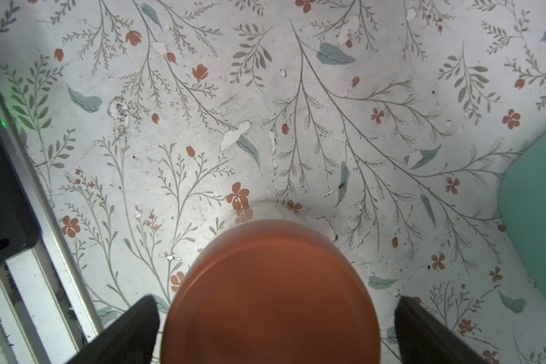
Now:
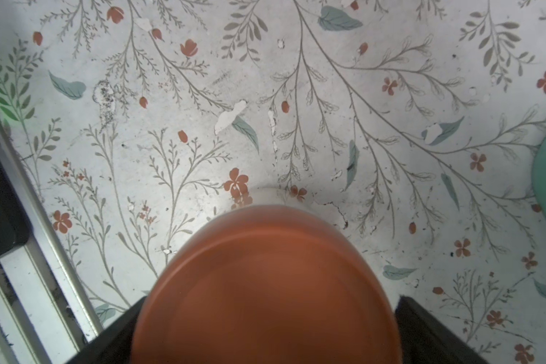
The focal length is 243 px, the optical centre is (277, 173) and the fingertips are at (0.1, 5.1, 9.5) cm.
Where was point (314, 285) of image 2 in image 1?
[313, 287]
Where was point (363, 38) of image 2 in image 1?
[356, 72]
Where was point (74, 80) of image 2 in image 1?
[91, 94]
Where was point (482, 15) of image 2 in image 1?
[457, 59]
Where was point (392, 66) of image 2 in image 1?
[380, 98]
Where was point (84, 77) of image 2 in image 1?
[101, 92]
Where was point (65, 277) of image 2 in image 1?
[70, 280]
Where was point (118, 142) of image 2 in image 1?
[129, 153]
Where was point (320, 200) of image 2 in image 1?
[313, 214]
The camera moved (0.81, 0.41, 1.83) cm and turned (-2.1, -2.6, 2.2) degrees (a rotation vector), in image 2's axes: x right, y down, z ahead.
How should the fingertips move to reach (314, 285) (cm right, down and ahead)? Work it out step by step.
Match in image 1: (313, 287)
Lens distortion: small
Corrected for the turn = (313, 287) rotated by (2.1, 2.6, -2.2) degrees = (328, 276)
Shift in x = 328 − 314 = 14 px
Pixels from centre = 328 − 277 = 51 px
Depth = (focal length × move right − pixels from centre × move ahead) / shift = (243 × 0.81 − 51 × 1.83) / 14 = (196.83 − 93.33) / 14 = 103.5 / 14 = 7.4 cm
Right of the camera ≈ 1.1 cm
Down from the camera ≈ 3.2 cm
From the fingertips = (right, down, depth) − fingertips = (1.1, 3.2, 7.4) − (0.1, 5.1, 9.5) = (1.0, -1.9, -2.1) cm
Is that point where the fingertips would close? no
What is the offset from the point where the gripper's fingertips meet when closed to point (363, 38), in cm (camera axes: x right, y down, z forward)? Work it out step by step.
Match in image 1: (356, 72)
Lens distortion: small
Corrected for the turn = (356, 72) rotated by (2.1, 2.6, -2.2) degrees = (366, 56)
Shift in y = 56 − 38 = 18 px
Pixels from centre = 56 − 173 = -117 px
Depth = (focal length × move down − pixels from centre × move ahead) / shift = (243 × 0.41 − (-117) × 1.83) / 18 = (99.63 − (-214.11)) / 18 = 313.74 / 18 = 17.4 cm
Right of the camera ≈ 6.2 cm
Down from the camera ≈ -9.0 cm
From the fingertips = (right, down, depth) − fingertips = (6.2, -9.0, 17.4) − (0.1, 5.1, 9.5) = (6.1, -14.1, 7.9) cm
Is that point where the fingertips would close? no
